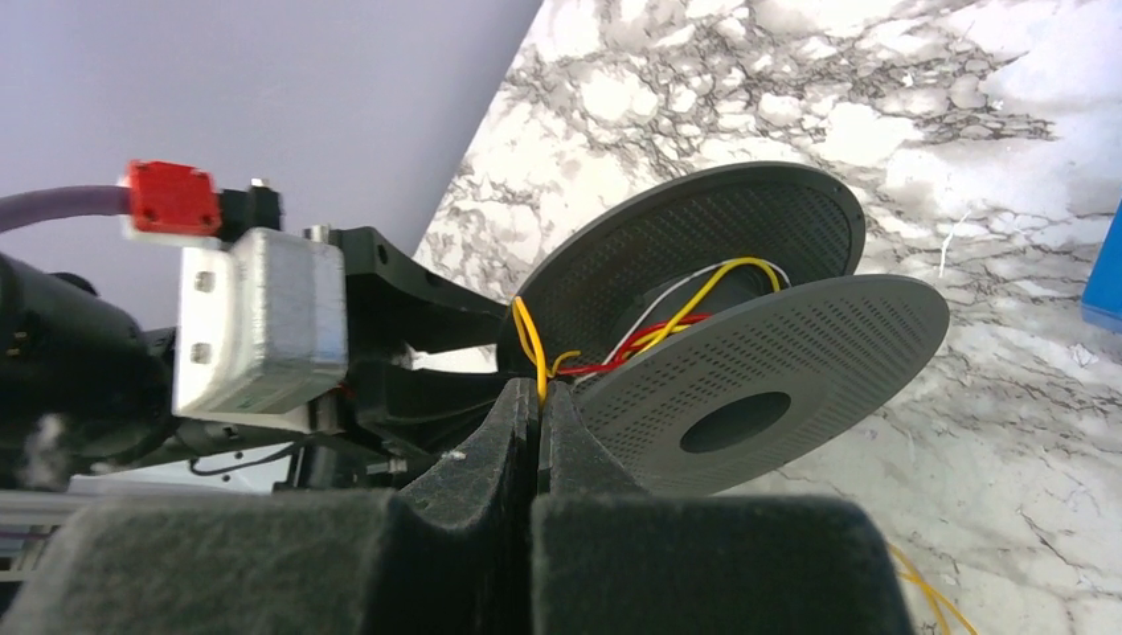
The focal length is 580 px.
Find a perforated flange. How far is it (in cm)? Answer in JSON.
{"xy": [769, 211], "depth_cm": 24.2}
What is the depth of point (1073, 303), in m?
0.273
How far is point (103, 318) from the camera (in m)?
0.185
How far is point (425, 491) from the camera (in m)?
0.079
